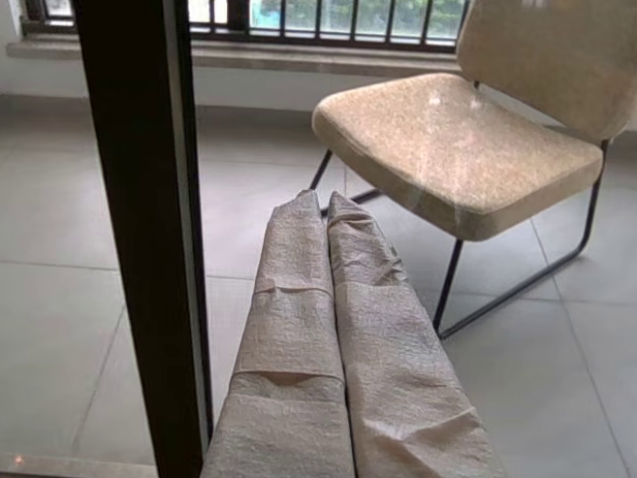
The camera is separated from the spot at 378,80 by 6.5 feet.
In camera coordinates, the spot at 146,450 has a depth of 4.1 feet.
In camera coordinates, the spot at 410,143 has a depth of 4.7 feet.
